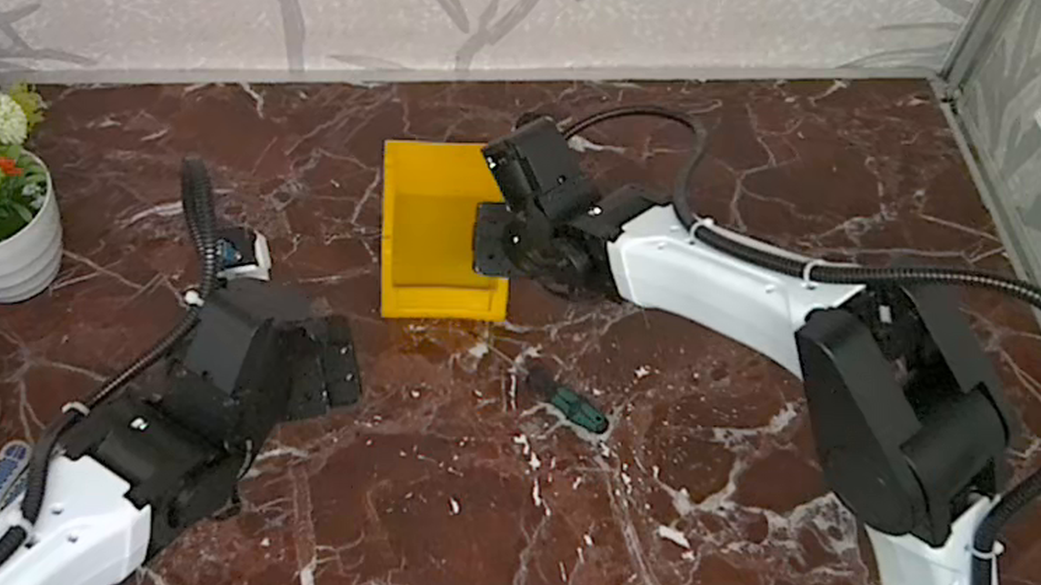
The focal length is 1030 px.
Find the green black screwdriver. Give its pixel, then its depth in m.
(582, 406), 0.943 m
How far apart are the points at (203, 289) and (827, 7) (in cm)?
78.7
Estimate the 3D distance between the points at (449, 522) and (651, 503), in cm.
17.8
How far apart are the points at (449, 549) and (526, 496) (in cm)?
8.3
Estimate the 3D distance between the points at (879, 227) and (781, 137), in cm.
14.7
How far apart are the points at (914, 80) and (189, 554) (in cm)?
98.1
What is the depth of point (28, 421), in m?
0.957
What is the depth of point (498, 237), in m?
0.907
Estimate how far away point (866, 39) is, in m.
1.249
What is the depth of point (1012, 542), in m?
0.879
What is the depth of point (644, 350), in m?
1.009
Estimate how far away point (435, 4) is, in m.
1.203
